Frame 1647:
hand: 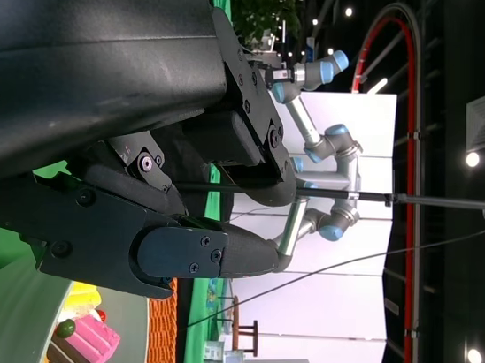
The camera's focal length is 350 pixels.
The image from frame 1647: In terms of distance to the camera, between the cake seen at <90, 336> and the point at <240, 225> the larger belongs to the point at <240, 225>.
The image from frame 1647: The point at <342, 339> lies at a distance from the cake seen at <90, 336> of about 226 centimeters.
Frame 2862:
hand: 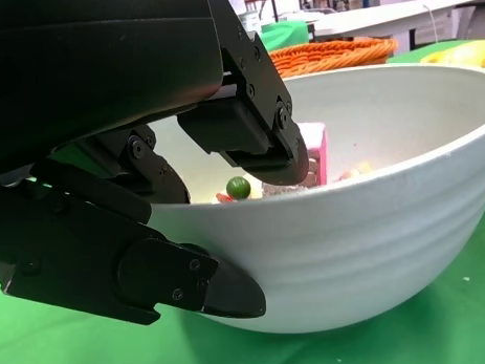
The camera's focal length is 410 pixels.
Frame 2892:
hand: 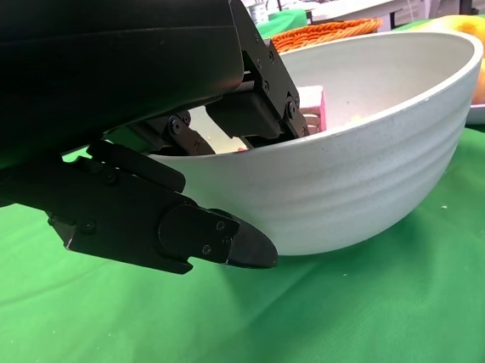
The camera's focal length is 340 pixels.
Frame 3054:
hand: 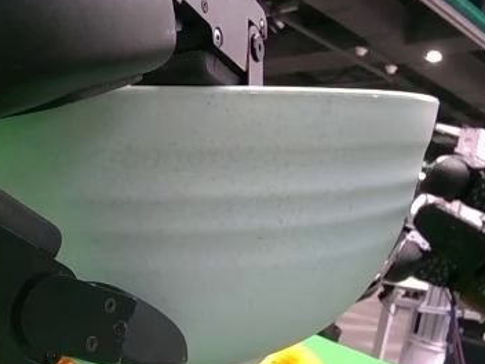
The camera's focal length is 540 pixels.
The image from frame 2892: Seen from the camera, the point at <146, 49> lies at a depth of 7 centimeters.
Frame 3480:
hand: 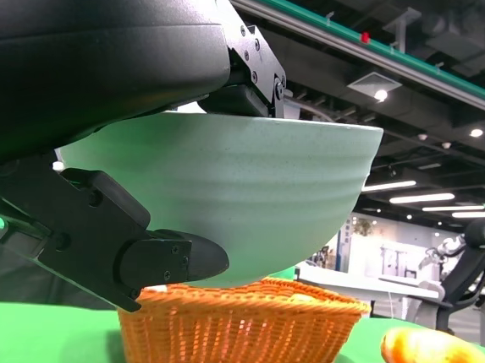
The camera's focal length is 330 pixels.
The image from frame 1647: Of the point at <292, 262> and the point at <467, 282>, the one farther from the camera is the point at <467, 282>.
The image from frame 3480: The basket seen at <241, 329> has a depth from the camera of 33 centimeters.
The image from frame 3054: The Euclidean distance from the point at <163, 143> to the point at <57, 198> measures 3 centimeters.
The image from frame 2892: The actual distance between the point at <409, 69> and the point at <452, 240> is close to 12 centimeters.
